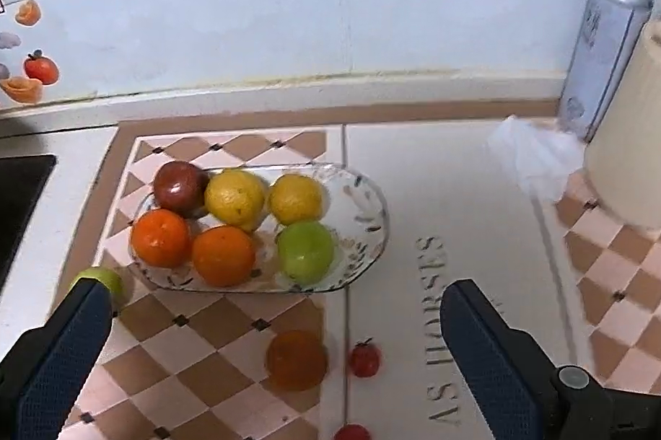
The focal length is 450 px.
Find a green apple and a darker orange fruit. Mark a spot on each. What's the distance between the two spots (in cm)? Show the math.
Green apple: at (307, 249), depth: about 39.9 cm
Darker orange fruit: at (223, 252), depth: about 40.8 cm
Gap across the image: about 7.7 cm
Depth gap = 40.8 - 39.9 = 0.9 cm
Distance = sqrt(gap across the image^2 + depth gap^2) = sqrt(7.7^2 + 0.9^2) = 7.8 cm
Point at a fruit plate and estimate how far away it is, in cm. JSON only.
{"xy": [355, 219], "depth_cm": 46.2}
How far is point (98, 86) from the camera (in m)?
0.609
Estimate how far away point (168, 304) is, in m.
0.438
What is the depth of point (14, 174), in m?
0.606
